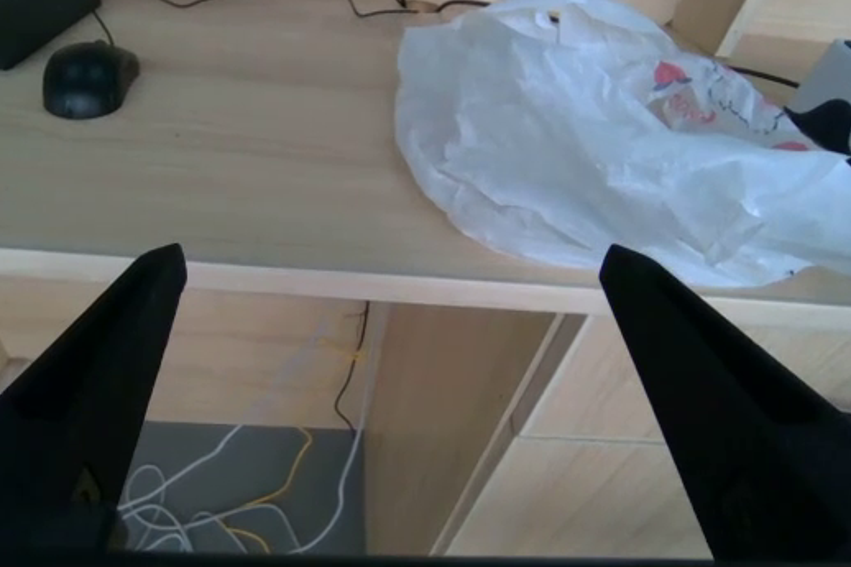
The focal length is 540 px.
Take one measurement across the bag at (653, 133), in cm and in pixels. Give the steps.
Physical size ≈ 25.2 cm
Edge pixels: (399, 97), (844, 160)
Size in the image = √((844 − 399)² + (160 − 97)²) = 449 px
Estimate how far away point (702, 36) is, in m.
0.606
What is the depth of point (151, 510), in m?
1.065
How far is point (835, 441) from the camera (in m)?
0.076
